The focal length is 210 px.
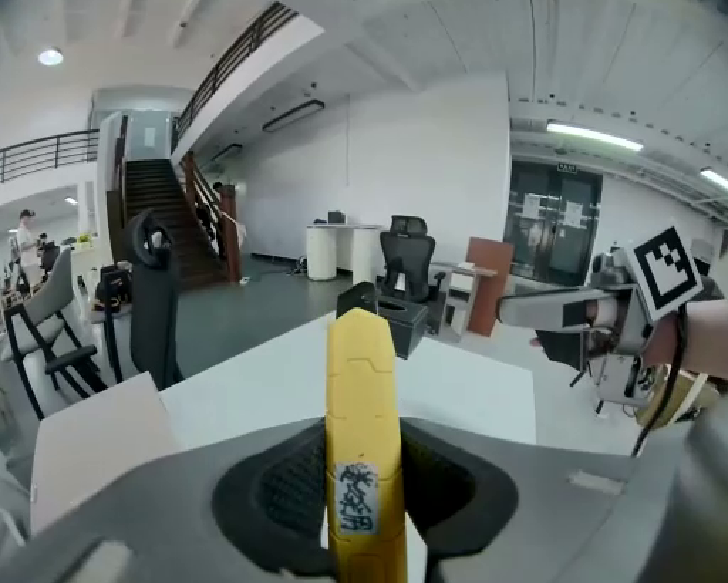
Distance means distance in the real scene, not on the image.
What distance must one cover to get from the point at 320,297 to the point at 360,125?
227.2 centimetres

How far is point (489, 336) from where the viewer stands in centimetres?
208.5

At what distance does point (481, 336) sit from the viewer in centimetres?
208.3

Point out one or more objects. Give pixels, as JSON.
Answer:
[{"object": "yellow utility knife", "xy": [363, 380]}]

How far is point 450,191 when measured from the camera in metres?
2.095

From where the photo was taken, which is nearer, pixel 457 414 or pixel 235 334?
pixel 457 414

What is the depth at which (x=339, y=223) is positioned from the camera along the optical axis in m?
2.631

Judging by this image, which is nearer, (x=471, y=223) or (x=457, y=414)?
(x=457, y=414)

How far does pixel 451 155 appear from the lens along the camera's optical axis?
6.500 ft

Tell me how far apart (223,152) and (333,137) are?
2.355 meters

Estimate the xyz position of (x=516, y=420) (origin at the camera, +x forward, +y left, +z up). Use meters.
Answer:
(0.290, -0.270, -0.218)

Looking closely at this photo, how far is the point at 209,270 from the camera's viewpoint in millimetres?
2543

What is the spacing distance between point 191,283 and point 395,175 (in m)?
2.852

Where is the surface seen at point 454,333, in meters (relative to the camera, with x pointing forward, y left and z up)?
(2.053, -0.918, -0.414)

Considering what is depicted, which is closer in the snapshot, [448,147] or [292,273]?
[448,147]

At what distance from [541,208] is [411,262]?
183.4 cm

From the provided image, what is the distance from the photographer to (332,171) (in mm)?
2863

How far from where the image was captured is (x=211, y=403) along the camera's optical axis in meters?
0.289
